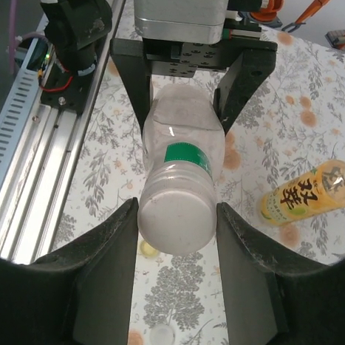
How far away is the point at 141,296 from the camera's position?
42.2 centimetres

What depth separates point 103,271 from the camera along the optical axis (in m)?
0.080

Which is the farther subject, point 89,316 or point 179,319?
point 179,319

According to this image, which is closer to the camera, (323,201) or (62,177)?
(323,201)

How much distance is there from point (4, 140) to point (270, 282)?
0.489 m

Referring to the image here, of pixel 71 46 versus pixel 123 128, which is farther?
pixel 123 128

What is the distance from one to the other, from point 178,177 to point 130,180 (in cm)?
34.2

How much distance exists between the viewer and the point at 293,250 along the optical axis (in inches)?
19.65

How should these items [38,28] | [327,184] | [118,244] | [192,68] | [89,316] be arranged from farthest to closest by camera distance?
[38,28]
[327,184]
[192,68]
[118,244]
[89,316]

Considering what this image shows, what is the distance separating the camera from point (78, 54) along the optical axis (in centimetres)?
45.8

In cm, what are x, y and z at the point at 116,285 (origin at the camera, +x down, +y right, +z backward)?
(3.7, -1.8, -9.5)

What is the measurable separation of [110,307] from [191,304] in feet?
1.250

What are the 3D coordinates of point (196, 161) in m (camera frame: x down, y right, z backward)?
(-0.006, 0.013, -0.162)

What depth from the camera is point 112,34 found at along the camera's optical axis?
57.1cm

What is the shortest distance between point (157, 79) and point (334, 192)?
1.214ft

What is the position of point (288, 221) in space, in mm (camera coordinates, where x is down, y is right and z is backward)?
(77, 183, -451)

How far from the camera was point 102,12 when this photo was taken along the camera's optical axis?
1.354ft

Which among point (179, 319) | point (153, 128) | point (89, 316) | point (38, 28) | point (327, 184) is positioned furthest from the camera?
point (38, 28)

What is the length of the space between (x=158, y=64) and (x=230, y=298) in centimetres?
18.7

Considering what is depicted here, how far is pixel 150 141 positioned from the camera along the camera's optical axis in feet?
0.666

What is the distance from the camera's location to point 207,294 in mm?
442

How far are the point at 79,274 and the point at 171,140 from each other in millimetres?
133

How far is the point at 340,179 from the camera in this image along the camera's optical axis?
33.9cm
